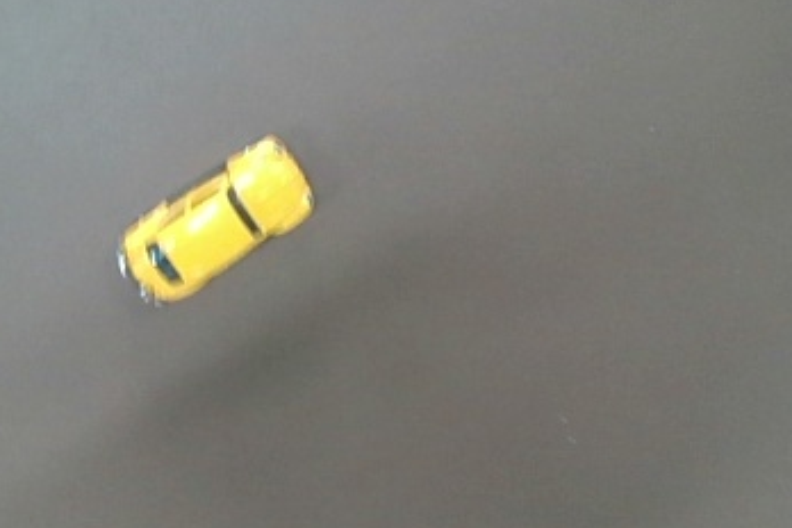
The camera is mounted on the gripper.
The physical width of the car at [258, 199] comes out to 4.6 centimetres.
